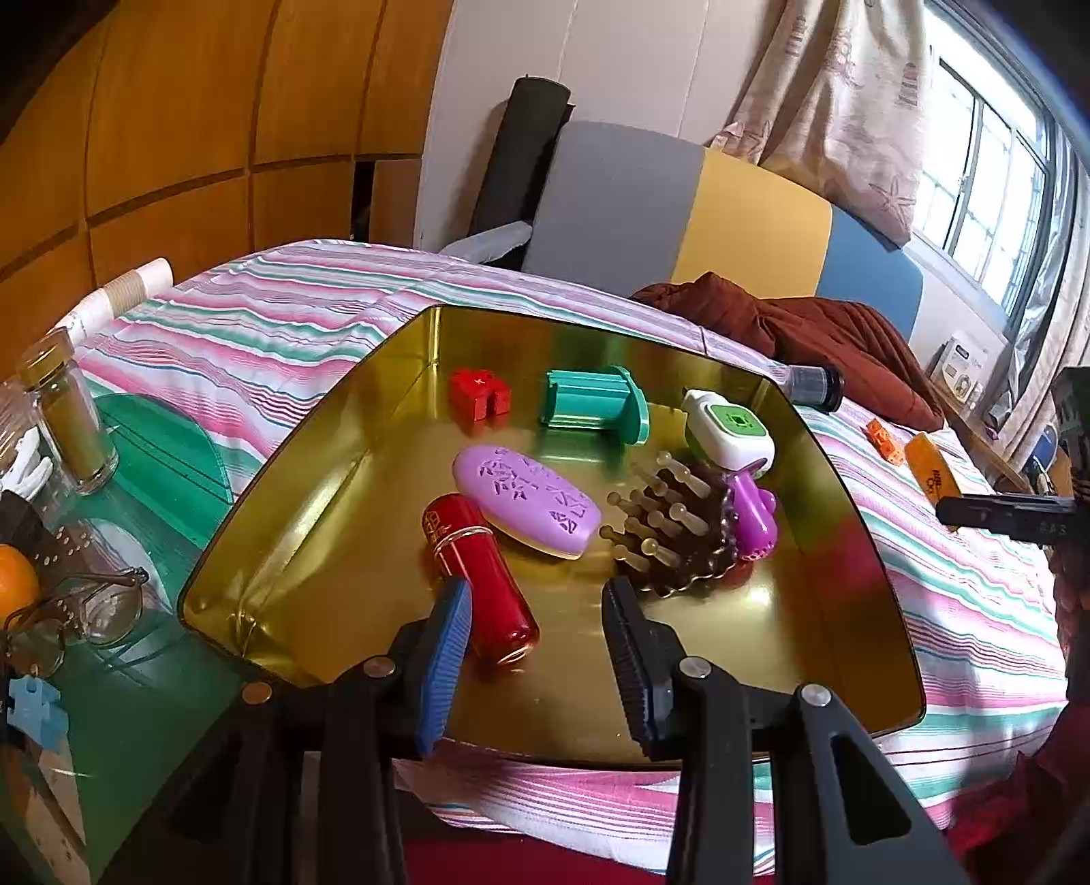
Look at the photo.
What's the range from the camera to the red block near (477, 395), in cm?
25.7 centimetres
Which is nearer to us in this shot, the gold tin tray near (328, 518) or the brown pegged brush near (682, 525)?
The brown pegged brush
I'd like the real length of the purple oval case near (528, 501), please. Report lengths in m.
0.071 metres
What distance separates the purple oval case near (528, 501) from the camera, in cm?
17.8 centimetres
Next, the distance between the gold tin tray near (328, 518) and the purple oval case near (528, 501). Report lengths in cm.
9.9 centimetres
